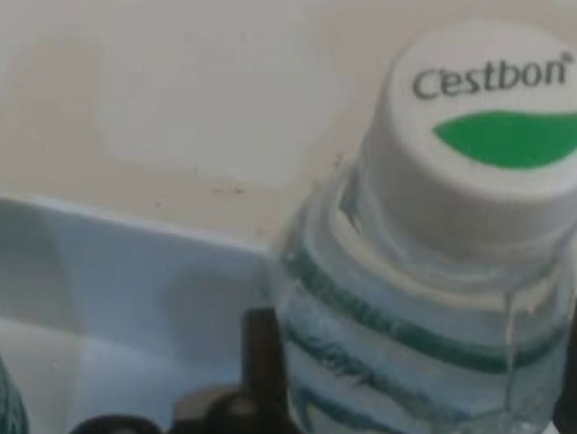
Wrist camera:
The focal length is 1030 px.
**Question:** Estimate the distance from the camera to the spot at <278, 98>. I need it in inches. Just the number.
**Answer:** 15.1

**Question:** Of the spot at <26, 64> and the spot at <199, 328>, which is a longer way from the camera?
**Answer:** spot at <26, 64>

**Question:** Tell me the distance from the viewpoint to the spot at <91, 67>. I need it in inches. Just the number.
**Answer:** 15.1

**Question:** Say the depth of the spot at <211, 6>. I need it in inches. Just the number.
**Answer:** 15.9

